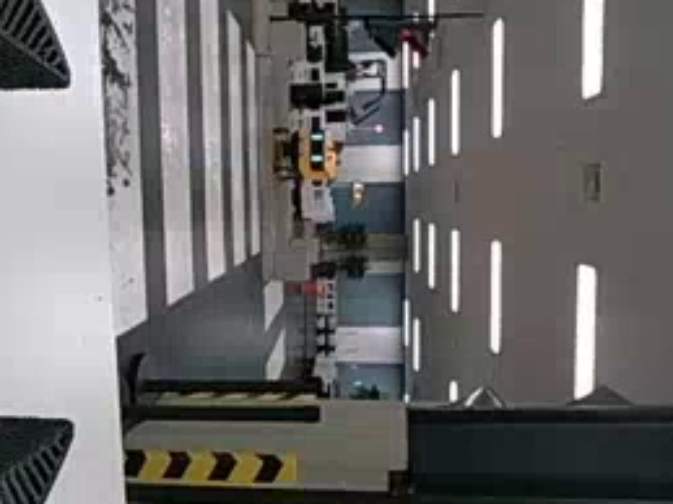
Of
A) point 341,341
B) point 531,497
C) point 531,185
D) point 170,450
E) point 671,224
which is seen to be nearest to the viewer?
point 531,497

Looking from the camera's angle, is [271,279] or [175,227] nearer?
[175,227]

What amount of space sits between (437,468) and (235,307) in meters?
3.618

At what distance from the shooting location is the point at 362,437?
98.83 inches

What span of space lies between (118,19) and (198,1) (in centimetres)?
153.4

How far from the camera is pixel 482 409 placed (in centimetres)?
159.8

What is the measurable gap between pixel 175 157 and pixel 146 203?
599mm

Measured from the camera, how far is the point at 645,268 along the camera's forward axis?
3376mm

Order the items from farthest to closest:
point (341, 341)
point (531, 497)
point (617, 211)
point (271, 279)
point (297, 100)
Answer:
point (341, 341)
point (297, 100)
point (271, 279)
point (617, 211)
point (531, 497)

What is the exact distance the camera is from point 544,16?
4983mm

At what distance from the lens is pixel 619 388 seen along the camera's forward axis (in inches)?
144.51

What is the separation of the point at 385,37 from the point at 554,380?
4004mm

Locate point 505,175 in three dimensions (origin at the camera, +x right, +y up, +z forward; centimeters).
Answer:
(177.3, 81.8, 619.9)

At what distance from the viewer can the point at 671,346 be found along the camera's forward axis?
3.107m

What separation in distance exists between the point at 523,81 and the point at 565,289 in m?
2.122

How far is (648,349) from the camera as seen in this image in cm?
333.4

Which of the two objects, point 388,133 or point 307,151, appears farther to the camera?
point 388,133

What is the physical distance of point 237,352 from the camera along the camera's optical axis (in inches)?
201.51

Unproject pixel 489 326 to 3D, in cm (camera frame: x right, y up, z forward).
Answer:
(178.1, -87.4, 686.1)

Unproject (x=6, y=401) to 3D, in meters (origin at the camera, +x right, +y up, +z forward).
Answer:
(-0.252, -0.114, 0.406)

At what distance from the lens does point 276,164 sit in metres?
7.132

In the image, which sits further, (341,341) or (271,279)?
(341,341)

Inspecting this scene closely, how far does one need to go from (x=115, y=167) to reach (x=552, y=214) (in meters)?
3.648
